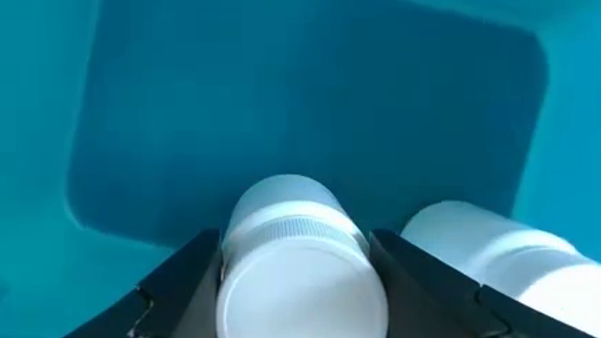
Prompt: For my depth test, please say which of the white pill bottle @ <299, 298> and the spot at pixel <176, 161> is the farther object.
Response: the spot at pixel <176, 161>

